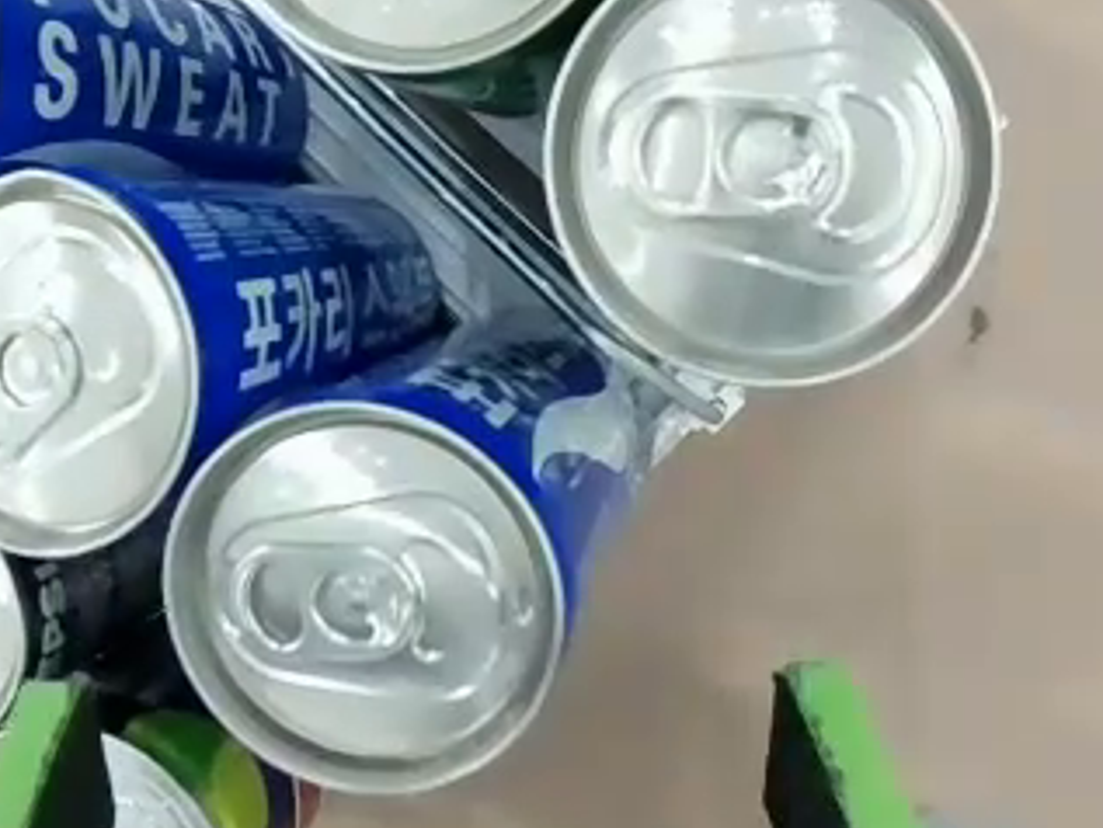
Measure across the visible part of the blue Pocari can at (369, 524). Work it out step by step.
Physical size ~ 4.8 cm
Edges: (216, 456), (572, 614)
Size in pixels = sqrt((572 - 216)**2 + (614 - 456)**2) = 389 px
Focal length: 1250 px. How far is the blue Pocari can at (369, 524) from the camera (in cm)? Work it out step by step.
Distance = focal length * physical size / size in pixels = 1250 * 4.8 / 389 = 15.4 cm
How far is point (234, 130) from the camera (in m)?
0.245
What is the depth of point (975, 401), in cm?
26.8
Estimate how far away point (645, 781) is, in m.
0.294
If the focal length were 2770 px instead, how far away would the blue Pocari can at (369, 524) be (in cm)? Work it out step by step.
Distance = focal length * physical size / size in pixels = 2770 * 4.8 / 389 = 34.2 cm
